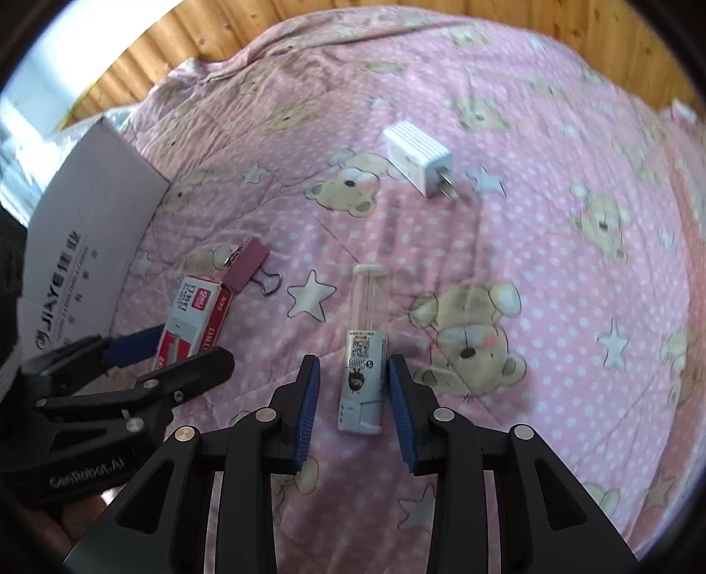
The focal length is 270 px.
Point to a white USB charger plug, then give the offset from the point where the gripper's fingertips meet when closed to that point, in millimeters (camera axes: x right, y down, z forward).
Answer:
[417,160], offset (36, -108, 4)

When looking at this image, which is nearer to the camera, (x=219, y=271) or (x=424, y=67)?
(x=219, y=271)

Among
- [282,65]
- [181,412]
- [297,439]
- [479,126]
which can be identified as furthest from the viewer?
[282,65]

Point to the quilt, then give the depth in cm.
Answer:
(551,220), 12.8 cm

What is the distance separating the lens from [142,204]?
207 mm

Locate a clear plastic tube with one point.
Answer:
[363, 353]

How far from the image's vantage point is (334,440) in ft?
0.38

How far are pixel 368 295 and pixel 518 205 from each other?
107 millimetres

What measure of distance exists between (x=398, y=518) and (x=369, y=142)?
236 mm

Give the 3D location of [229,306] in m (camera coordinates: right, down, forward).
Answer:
(-0.074, 0.008, 0.157)

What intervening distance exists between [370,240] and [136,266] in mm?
221

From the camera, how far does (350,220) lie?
159 millimetres

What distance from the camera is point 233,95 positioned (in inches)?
10.48

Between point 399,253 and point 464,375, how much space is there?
0.07 m

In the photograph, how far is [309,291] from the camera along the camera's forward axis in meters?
0.15

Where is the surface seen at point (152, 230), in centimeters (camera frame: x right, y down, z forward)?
(-19.6, -6.2, 21.5)

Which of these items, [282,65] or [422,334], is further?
[282,65]

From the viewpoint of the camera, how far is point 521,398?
10.2 centimetres

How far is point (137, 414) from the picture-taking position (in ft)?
0.24

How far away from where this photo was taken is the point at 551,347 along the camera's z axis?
0.10 meters
